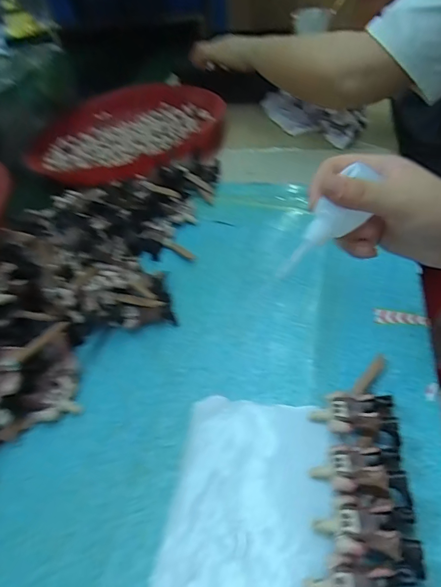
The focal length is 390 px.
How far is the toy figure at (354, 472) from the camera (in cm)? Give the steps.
Edge pixels: (310, 471), (411, 495)
Actual size ≈ 6.9 cm
Size in the image = √((411 - 310)² + (495 - 471)²) = 104 px
Depth = focal length · actual size / size in the image = 390 · 6.9 / 104 = 25.9 cm
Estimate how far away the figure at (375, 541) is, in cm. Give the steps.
Edge pixels: (313, 581), (418, 581)
Actual size ≈ 6.3 cm
Size in the image = 418 - 313 = 105 px
Depth = focal length · actual size / size in the image = 390 · 6.3 / 105 = 23.4 cm
